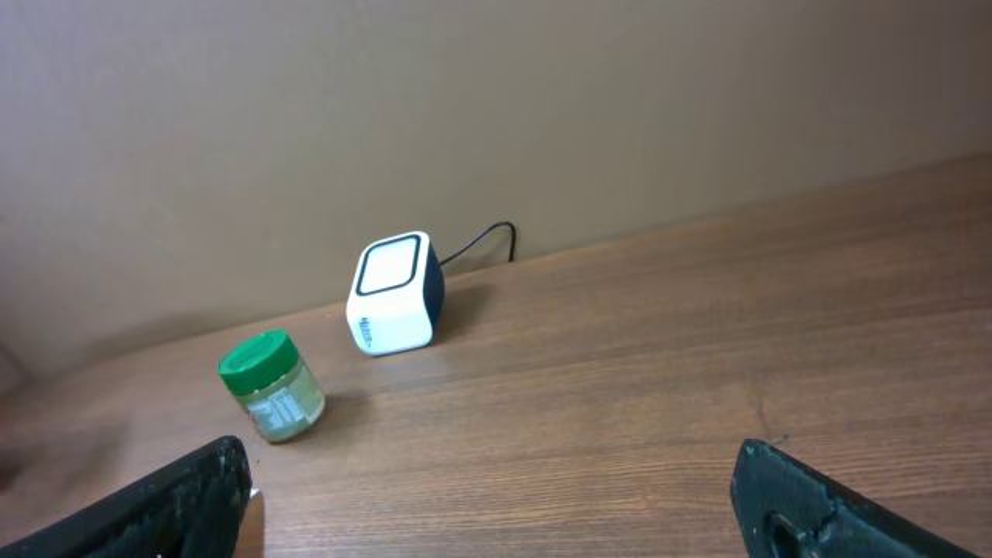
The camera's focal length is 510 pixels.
Roughly where is the green-lidded jar relative to the camera, in millimeters? Use x right, y down, z forward for the axes and give x, y, z.
Answer: (-191, 86, 428)
Where would the white barcode scanner be in the camera's coordinate system (x right, y down, z forward)? Give x, y, z in millimeters.
Answer: (-97, 9, 523)
